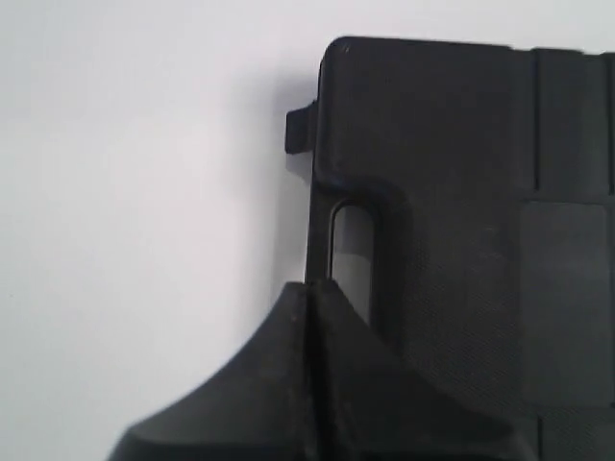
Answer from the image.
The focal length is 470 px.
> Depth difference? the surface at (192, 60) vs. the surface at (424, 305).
Depth difference is 8.5 cm.
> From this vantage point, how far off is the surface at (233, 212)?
About 30.4 cm from the camera.
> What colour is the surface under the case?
White or very pale grey
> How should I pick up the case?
Make sure it is latched shut, then grip it firmly by its handle and lift slowly.
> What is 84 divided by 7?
84 divided by 7 is 12.
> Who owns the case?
I can't tell who owns it from the photo.
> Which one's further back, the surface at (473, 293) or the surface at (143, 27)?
The surface at (143, 27) is more distant.
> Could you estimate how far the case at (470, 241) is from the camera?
Looks like 24.3 cm.
